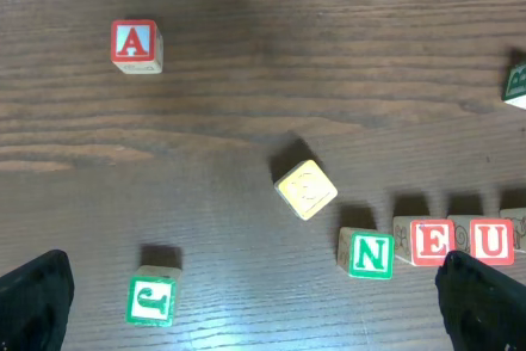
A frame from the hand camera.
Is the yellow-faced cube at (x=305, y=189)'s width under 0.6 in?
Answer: No
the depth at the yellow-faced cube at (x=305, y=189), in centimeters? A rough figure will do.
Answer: ~26 cm
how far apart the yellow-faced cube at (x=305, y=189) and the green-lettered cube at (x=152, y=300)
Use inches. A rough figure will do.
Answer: ~5 in
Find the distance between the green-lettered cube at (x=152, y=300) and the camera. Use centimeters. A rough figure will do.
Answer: ~25 cm
